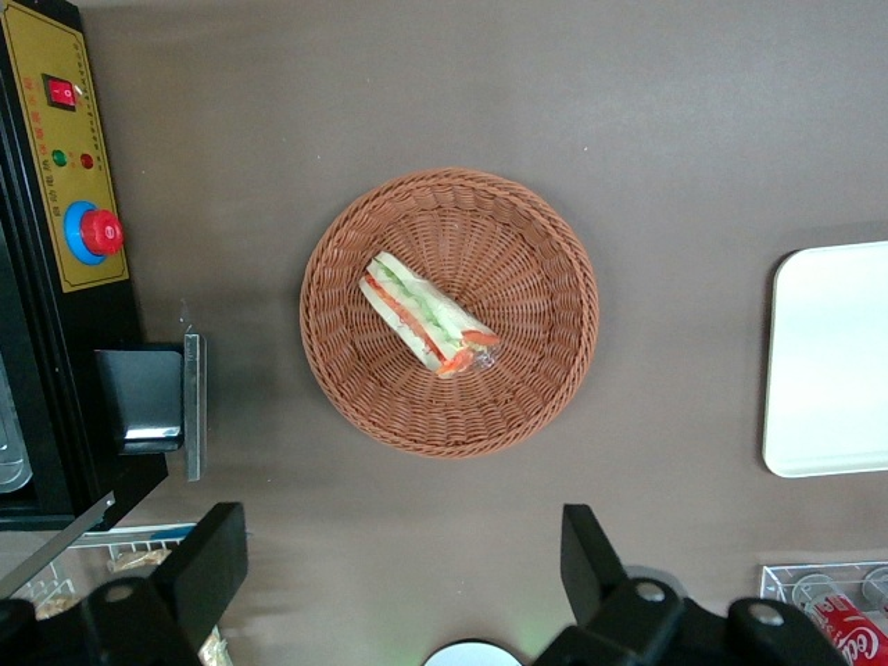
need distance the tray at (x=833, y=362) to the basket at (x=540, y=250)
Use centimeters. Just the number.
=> 35.1
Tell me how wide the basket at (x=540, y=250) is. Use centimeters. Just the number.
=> 29.2
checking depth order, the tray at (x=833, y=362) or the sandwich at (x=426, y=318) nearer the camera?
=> sandwich
